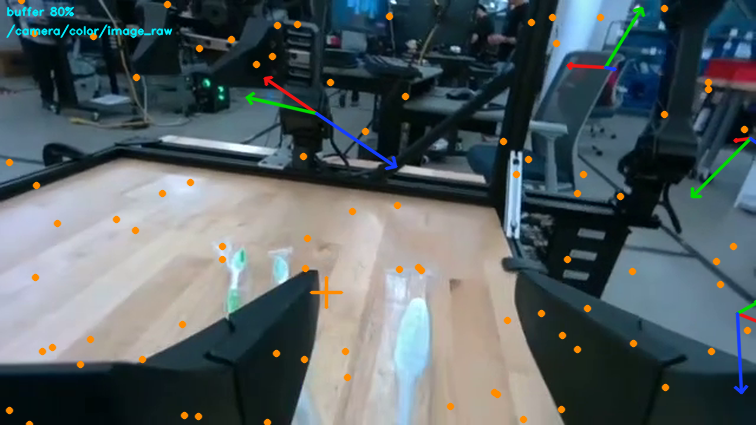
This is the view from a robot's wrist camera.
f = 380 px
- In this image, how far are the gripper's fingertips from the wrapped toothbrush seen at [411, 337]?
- 280mm
